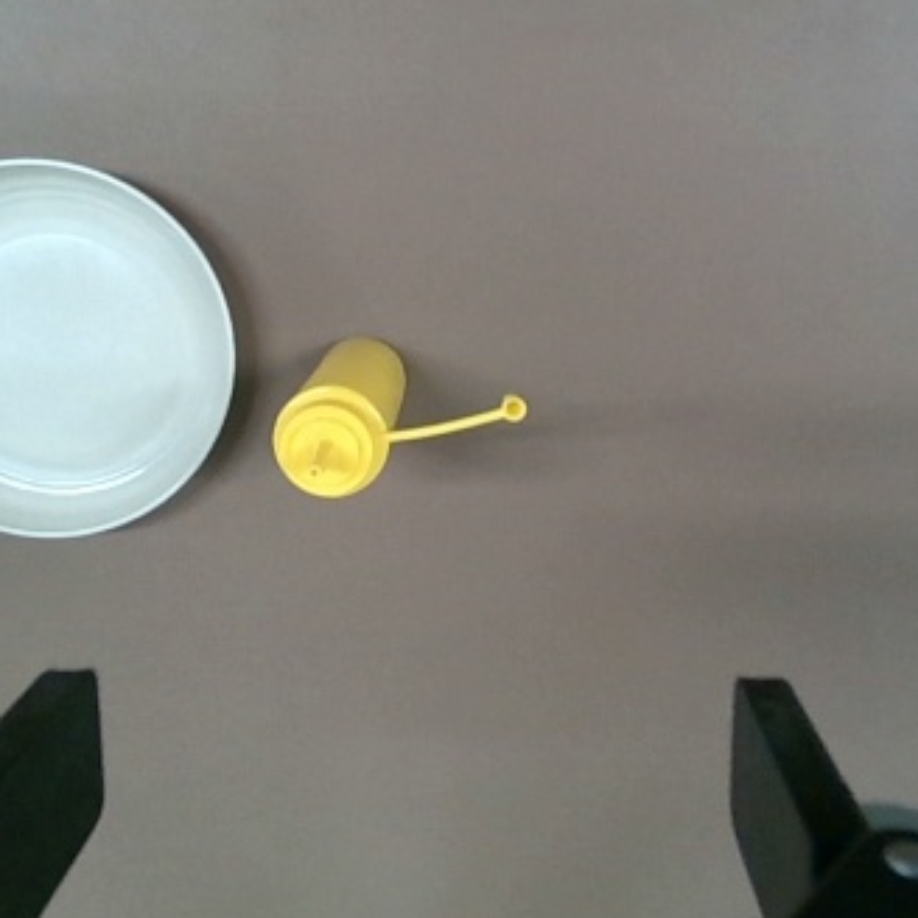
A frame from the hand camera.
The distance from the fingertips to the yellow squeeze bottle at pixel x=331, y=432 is 279 millimetres.
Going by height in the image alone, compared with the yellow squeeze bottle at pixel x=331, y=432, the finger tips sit lower.
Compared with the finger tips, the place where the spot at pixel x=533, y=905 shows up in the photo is lower.
